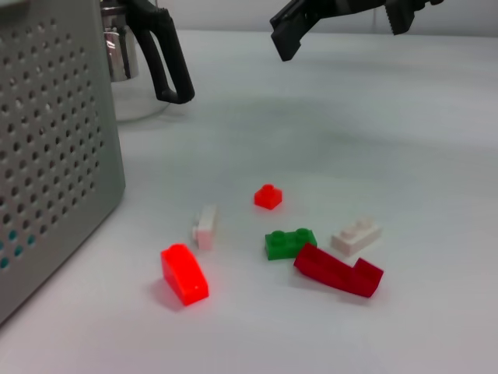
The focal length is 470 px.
Sliding the small red block at 268,196 toward the black handle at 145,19? Push it right or left, as the camera sees it?
=> Left.
Setting something down next to the small red block at 268,196 but not between the black handle and the small red block at 268,196, which side of the small red block at 268,196 should it go, right or left?
=> Right.
If someone viewed this photo upside down, would the small red block at 268,196 look lower than the black handle to them?
=> No.
